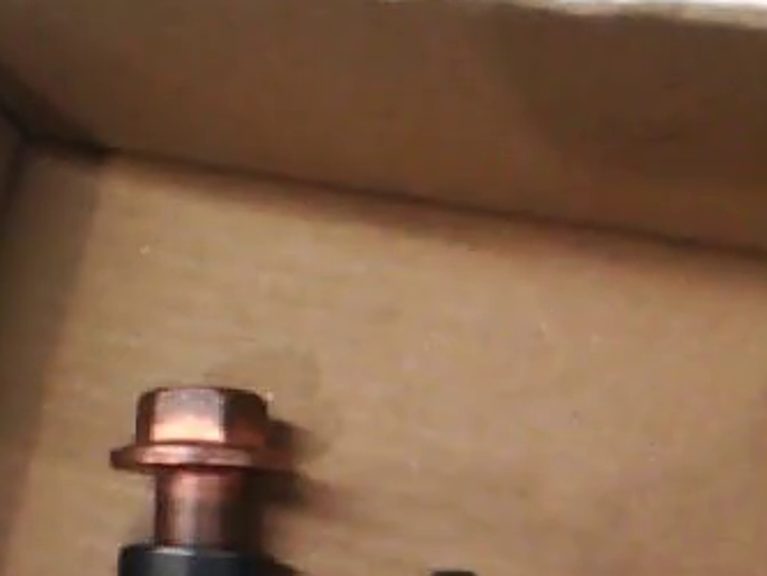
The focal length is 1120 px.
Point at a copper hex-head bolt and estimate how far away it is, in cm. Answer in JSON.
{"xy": [206, 438], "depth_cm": 12.0}
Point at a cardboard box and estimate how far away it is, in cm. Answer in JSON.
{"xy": [565, 268], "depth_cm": 13.4}
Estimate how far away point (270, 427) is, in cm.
13.8
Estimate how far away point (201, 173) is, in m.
0.146
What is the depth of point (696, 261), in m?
0.131
